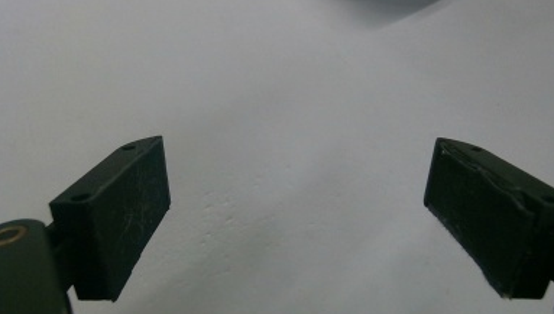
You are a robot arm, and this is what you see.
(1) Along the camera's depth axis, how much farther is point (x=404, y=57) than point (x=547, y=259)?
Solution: 154mm.
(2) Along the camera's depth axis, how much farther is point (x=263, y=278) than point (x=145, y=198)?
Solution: 52mm.
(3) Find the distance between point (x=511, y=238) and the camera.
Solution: 69mm.
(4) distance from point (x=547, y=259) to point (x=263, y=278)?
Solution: 103mm.
